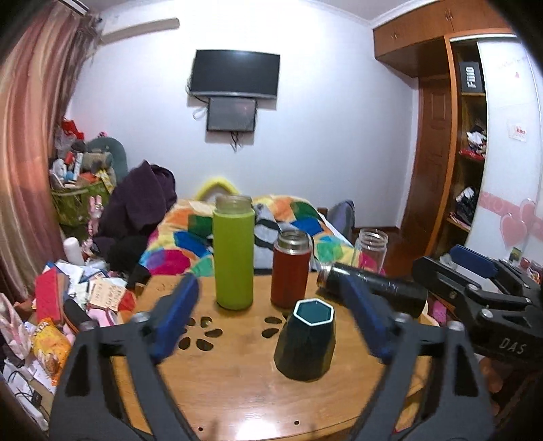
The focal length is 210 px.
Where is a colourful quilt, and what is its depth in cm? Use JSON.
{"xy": [190, 237], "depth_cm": 78.0}
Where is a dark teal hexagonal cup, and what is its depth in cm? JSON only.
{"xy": [305, 339], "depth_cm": 18.7}
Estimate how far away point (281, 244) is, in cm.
31.7
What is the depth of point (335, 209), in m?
1.97
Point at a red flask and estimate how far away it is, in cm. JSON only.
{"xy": [291, 268], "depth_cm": 31.5}
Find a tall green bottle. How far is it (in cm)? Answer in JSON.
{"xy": [234, 251], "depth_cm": 29.7}
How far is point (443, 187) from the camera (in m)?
1.66
